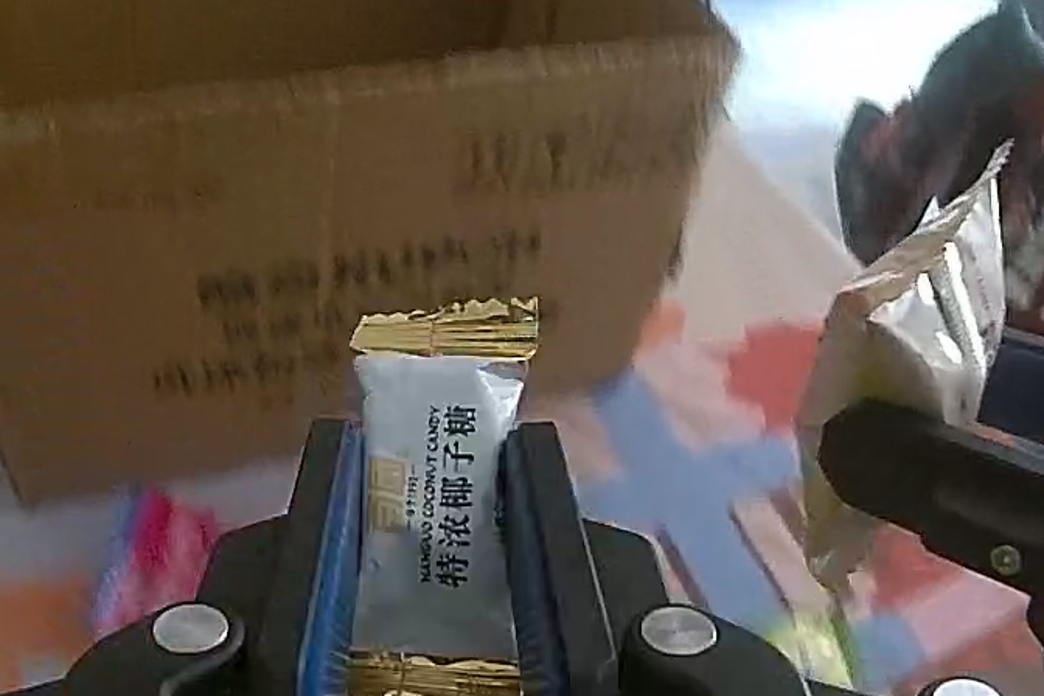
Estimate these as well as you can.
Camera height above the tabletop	26.5 centimetres.
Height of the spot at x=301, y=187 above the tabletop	12.1 centimetres.
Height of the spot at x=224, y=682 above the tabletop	18.6 centimetres.
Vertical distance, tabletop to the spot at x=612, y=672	18.9 centimetres.
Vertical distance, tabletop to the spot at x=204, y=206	11.9 centimetres.
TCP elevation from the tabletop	15.8 centimetres.
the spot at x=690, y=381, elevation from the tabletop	0.0 centimetres.
